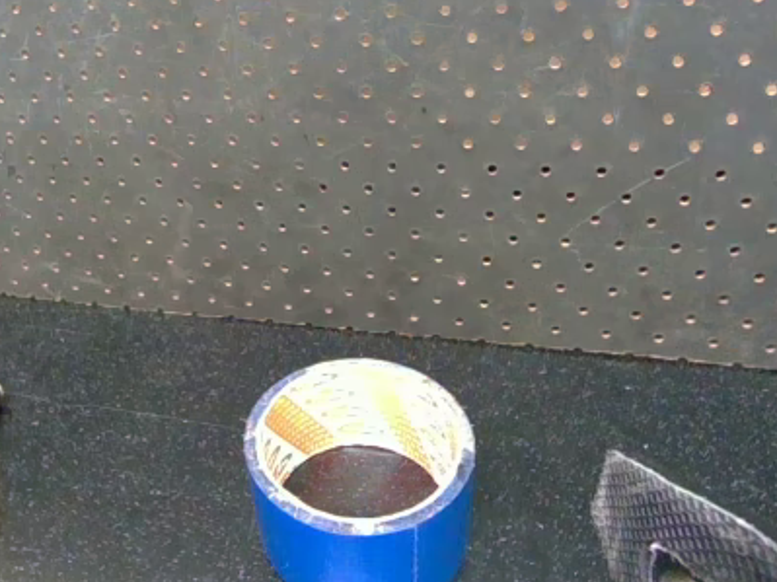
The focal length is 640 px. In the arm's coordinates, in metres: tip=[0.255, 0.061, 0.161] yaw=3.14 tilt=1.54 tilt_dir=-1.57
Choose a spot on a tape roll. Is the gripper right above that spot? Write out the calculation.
Tape roll: at (361, 563)
Spot straight below the gripper: below the image
Offset right in the image ≈ 0.010 m
Offset up in the image ≈ 0.072 m
Image right, in the arm's axes = (cos(yaw), sin(yaw)) = (cos(3.14), sin(3.14)) = (-1.000, 0.002)
Image up, in the arm's axes = (-sin(yaw), cos(yaw)) = (-0.002, -1.000)
Move = offset right · image right + offset up · image up = 0.010 · (-1.000, 0.002) + 0.072 · (-0.002, -1.000) = (-0.010, -0.072) m
New position = tip + move = (0.255, 0.061) + (-0.010, -0.072) = (0.245, -0.011) m
Distance to move = √((-0.010)² + (-0.072)²) = 0.073 m
Lined up (within 0.02 m)? 0.073 ≥ 0.02, so no
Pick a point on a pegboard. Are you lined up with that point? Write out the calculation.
Pegboard: at (550, 137)
Spot straight below the gripper: below the image
Offset right in the image ≈ 0.120 m
Offset up in the image ≈ 0.241 m
Image right, in the arm's axes = (cos(yaw), sin(yaw)) = (cos(3.14), sin(3.14)) = (-1.000, 0.002)
Image up, in the arm's axes = (-sin(yaw), cos(yaw)) = (-0.002, -1.000)
Move = offset right · image right + offset up · image up = 0.120 · (-1.000, 0.002) + 0.241 · (-0.002, -1.000) = (-0.120, -0.241) m
New position = tip + move = (0.255, 0.061) + (-0.120, -0.241) = (0.135, -0.180) m
Distance to move = √((-0.120)² + (-0.241)²) = 0.269 m
Lined up (within 0.02 m)? 0.269 ≥ 0.02, so no
